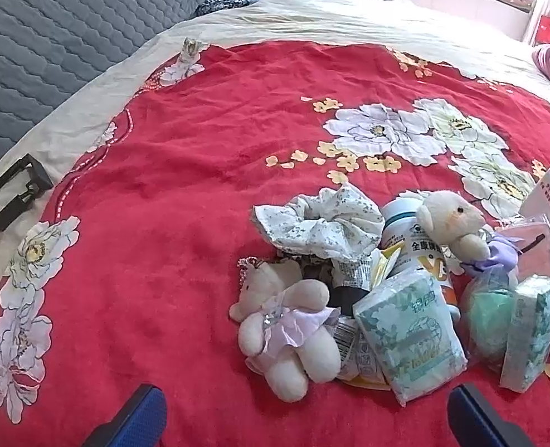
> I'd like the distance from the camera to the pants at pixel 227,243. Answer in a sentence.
I'd need a view that shows the pants, and this one doesn't.
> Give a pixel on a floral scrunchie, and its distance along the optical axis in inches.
322,224, 9 inches
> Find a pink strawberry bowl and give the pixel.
This photo doesn't show any pink strawberry bowl.
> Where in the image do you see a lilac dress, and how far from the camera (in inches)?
286,331, 8 inches
